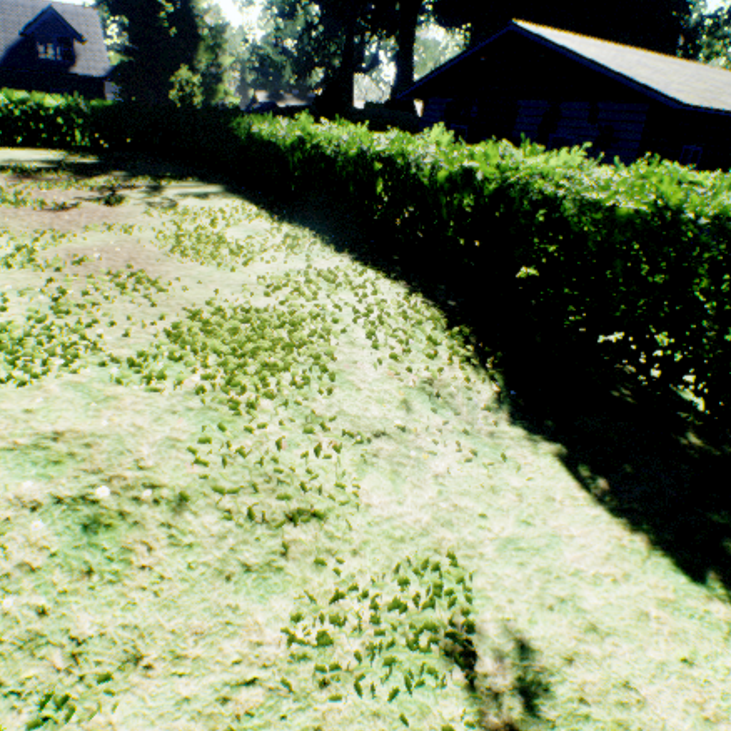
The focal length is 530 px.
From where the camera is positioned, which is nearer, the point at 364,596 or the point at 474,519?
the point at 364,596

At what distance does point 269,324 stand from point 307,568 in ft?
11.2

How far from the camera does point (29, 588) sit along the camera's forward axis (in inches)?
147

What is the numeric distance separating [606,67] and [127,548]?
15.8m

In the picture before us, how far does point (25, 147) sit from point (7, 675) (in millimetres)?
27436

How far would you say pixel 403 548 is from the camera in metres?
4.78

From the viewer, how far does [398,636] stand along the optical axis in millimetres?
4089

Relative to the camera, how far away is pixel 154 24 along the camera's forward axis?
198 ft

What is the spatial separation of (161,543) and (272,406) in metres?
1.75

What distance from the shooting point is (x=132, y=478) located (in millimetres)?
4415

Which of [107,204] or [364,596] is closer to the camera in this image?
[364,596]

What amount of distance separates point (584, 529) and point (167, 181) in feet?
56.6

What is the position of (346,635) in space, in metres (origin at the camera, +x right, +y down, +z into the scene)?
(-0.14, 1.93, 4.02)

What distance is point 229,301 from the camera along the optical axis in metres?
7.73

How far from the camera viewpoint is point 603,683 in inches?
153

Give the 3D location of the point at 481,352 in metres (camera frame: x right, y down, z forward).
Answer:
(1.68, -0.20, 7.73)

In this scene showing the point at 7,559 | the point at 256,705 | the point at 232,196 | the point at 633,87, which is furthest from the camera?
the point at 232,196

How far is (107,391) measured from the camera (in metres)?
5.28

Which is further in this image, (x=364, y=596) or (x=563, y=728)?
(x=364, y=596)

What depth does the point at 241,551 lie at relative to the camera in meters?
4.33

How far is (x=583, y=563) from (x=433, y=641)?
169 centimetres

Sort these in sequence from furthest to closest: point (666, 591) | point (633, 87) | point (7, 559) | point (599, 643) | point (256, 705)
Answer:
point (633, 87) → point (666, 591) → point (599, 643) → point (7, 559) → point (256, 705)

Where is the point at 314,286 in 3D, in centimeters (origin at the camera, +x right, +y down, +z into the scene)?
(-84, -133, 875)
